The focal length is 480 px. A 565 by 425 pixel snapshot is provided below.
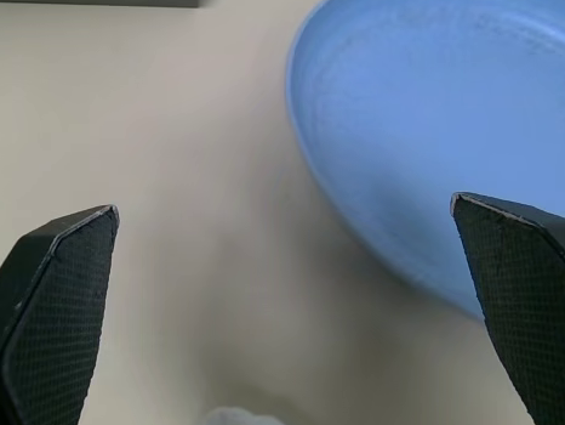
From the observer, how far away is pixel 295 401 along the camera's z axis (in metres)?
0.151

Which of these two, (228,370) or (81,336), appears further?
(228,370)

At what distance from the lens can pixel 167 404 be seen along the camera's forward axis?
0.143 m

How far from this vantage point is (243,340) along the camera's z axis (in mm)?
158

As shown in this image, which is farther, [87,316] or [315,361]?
[315,361]

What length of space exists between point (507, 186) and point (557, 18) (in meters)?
0.116

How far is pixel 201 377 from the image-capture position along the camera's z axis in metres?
0.149

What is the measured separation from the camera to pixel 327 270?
176 mm

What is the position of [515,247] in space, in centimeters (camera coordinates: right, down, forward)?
(3.9, 0.6, 8.4)

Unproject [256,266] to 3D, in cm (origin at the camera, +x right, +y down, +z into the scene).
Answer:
(-1.0, 1.9, 17.3)

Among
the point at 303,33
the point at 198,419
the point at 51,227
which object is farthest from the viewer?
the point at 303,33

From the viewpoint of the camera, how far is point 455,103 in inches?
9.14

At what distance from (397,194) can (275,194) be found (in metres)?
0.048

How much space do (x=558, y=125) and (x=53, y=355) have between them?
0.246 m

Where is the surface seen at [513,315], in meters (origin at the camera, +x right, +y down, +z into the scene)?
(0.039, 0.017, 0.086)

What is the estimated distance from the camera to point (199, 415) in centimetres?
14.4

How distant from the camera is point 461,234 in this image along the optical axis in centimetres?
10.5

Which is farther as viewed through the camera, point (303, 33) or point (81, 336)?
point (303, 33)

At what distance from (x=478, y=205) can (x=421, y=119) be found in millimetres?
133

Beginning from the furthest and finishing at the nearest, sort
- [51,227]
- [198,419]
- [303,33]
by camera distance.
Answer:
[303,33] > [198,419] > [51,227]

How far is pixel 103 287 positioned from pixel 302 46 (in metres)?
0.148

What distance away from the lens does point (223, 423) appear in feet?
0.470

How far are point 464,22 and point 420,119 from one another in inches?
3.29
